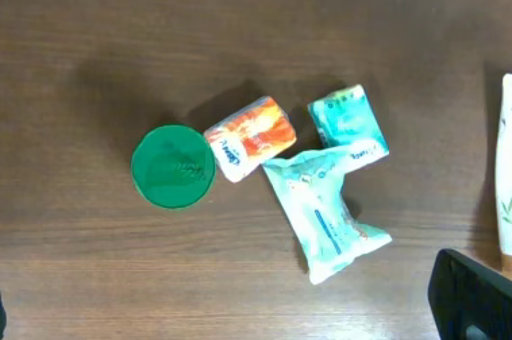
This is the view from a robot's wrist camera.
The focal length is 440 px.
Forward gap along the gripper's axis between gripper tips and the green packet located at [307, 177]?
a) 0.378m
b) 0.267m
b) 0.267m
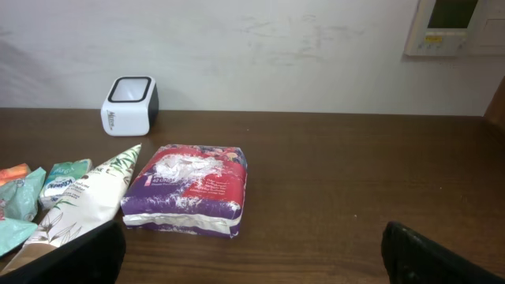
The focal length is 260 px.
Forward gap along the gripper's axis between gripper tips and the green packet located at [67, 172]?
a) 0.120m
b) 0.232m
b) 0.232m
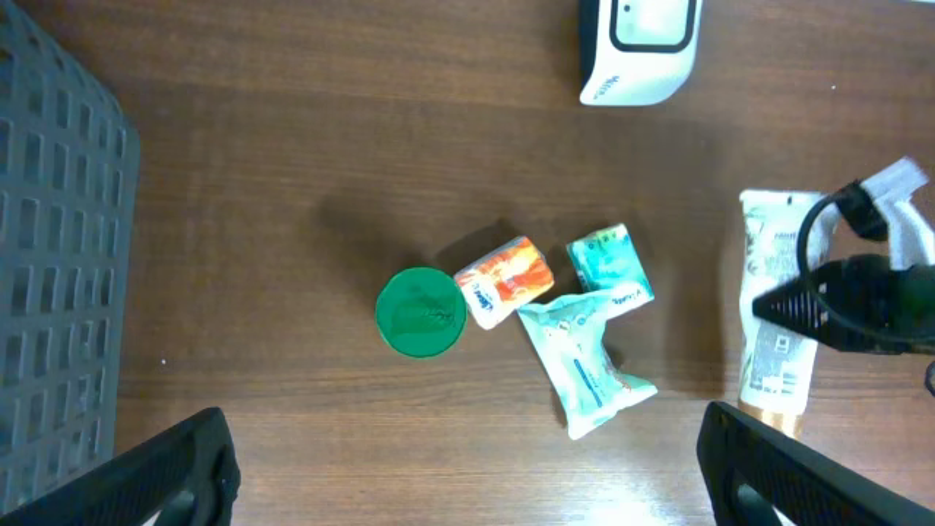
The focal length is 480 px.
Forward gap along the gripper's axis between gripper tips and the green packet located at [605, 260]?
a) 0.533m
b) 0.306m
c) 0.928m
b) 0.306m
